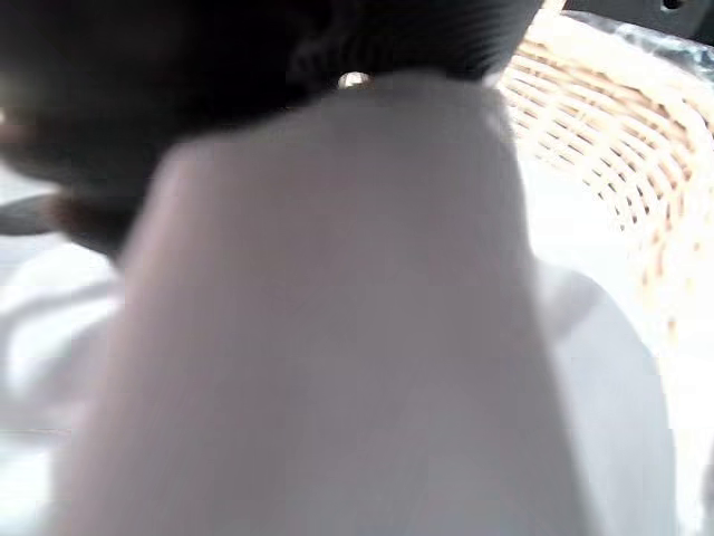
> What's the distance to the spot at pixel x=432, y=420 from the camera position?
It's roughly 3.2 inches from the lens.
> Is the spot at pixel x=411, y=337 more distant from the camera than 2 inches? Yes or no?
Yes
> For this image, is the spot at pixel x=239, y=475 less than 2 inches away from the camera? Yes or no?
No
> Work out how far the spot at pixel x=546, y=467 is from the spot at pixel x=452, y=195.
The distance is about 2.8 inches.
